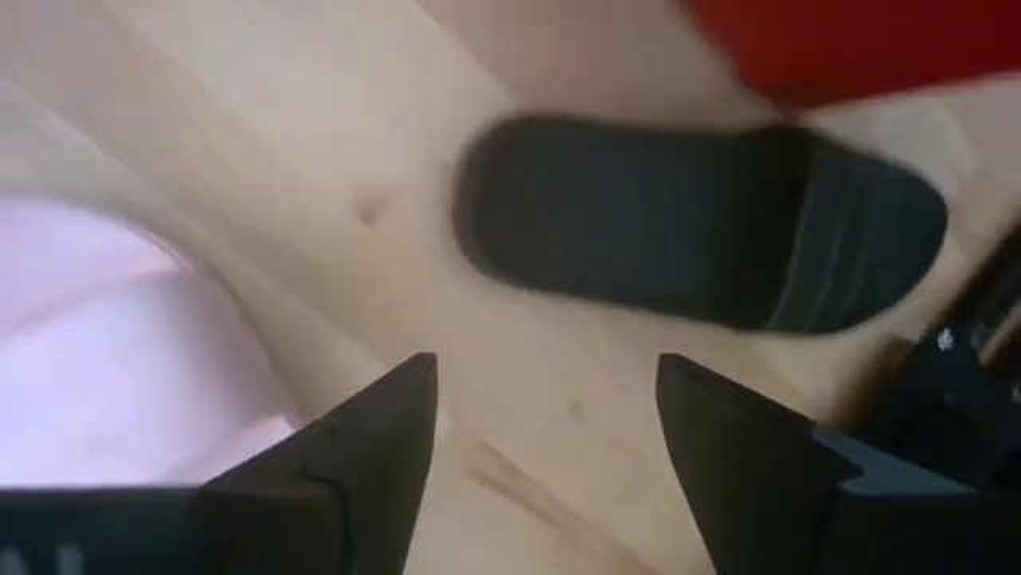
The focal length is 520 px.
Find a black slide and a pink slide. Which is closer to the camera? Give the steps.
Black slide: pixel (753, 230), depth ~ 25.0 cm
Pink slide: pixel (147, 400), depth ~ 18.8 cm
Compare the depths: 18.8 < 25.0
Closer to the camera: pink slide
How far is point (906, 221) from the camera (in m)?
0.270
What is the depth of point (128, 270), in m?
0.207
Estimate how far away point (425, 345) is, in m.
0.265
